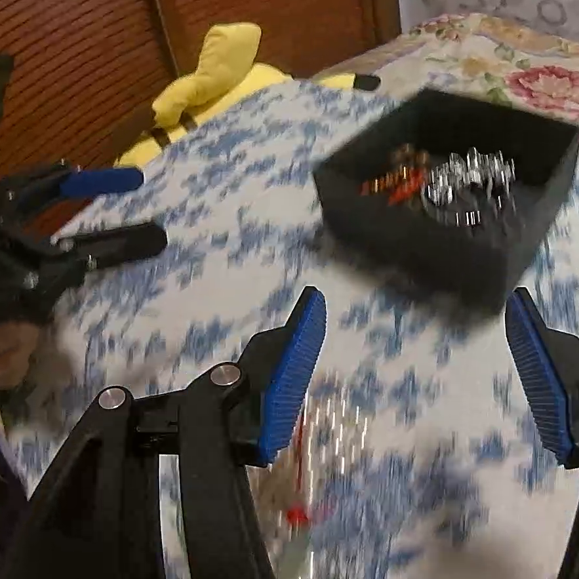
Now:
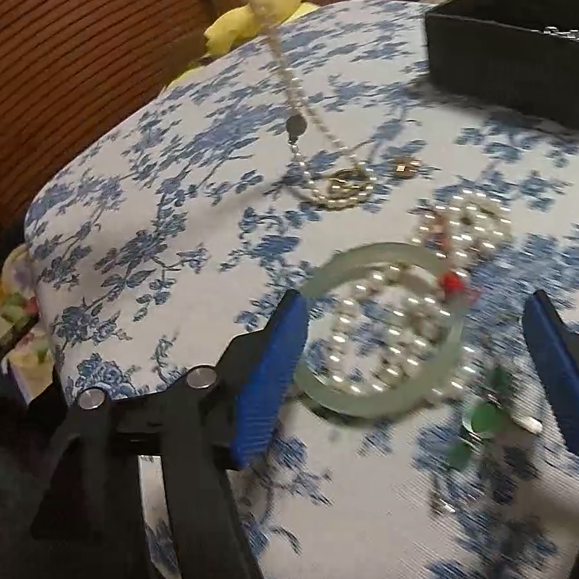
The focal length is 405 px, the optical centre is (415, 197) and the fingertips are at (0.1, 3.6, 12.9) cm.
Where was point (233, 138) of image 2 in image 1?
[146, 283]
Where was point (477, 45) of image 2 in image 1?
[363, 216]
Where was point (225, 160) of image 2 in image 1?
[137, 313]
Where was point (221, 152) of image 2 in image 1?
[136, 300]
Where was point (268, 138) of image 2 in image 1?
[174, 291]
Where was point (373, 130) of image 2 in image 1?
[264, 299]
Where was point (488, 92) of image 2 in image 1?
[383, 257]
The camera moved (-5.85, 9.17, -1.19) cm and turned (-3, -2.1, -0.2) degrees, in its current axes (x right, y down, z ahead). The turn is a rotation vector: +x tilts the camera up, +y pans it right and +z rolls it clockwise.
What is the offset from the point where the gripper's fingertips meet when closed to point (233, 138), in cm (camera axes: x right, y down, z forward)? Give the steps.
Same point in image 1: (146, 283)
Lens distortion: too large to triangulate
Depth ≈ 26.5 cm
Right of the camera ≈ -13.0 cm
Down from the camera ≈ -4.2 cm
Offset = (right, down, depth) − fingertips = (-13.0, -4.2, 26.5) − (0.1, 3.6, 12.9) = (-13.1, -7.8, 13.6) cm
Would closing now pinch that exact spot? no
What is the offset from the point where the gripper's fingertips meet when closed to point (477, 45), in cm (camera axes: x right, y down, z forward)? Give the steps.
Same point in image 1: (363, 216)
Lens distortion: small
With the camera's turn undone = (363, 216) rotated by (3, 2.1, 0.2) degrees = (378, 195)
Parallax in y = 195 − 45 = 150 px
Pixels from centre = 195 − 197 = -2 px
Depth = (focal length × move down − pixels from centre × move ahead) ÷ parallax = (405 × 9.17 − (-2) × (-1.19)) ÷ 150 = (3713.85 − 2.38) ÷ 150 = 3711.47 ÷ 150 = 24.7 cm
Right of the camera ≈ 4.0 cm
Down from the camera ≈ -9.8 cm
Offset = (right, down, depth) − fingertips = (4.0, -9.8, 24.7) − (0.1, 3.6, 12.9) = (3.9, -13.4, 11.8) cm
Would closing now pinch that exact spot? no
